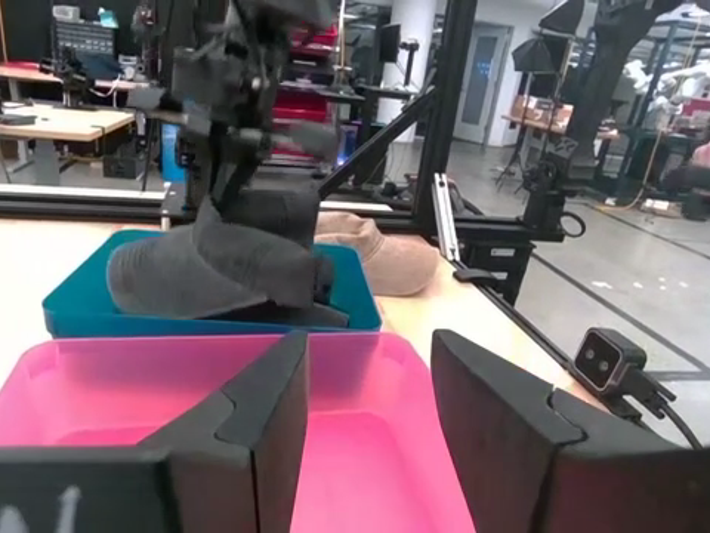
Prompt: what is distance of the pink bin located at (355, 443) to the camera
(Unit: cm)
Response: approximately 34.7 centimetres

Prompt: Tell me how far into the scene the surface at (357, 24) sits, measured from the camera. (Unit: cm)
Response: approximately 349.9 centimetres

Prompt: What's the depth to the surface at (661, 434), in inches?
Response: approximately 15.9 inches

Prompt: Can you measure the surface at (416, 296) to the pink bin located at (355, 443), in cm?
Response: approximately 28.1 centimetres

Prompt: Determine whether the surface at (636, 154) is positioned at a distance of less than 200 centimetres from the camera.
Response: no

